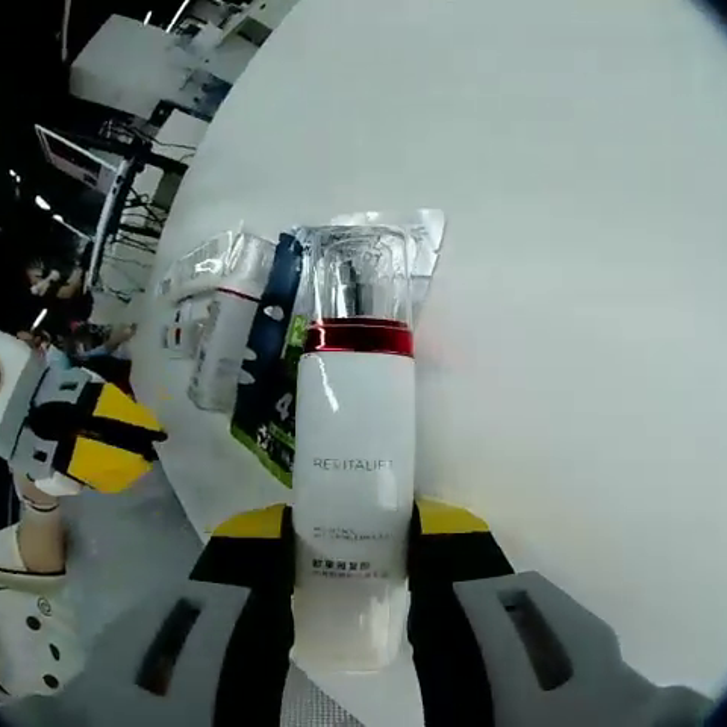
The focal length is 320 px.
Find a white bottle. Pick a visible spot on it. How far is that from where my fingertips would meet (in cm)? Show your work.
Where the fingertips would meet: pixel (377, 495), depth: about 12.8 cm
White bottle: pixel (358, 402), depth: about 9.3 cm
Forward = object depth - fingertip depth = 9.3 - 12.8 = -3.5 cm
Right of the fingertips: about -0.9 cm
Down from the fingertips: about -4.5 cm
Total distance = sqrt(forward^2 + right^2 + down^2) = sqrt((-3.5)^2 + (-0.9)^2 + (-4.5)^2) = 5.8 cm
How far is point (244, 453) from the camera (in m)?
0.211
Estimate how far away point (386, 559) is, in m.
0.084
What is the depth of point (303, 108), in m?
0.225
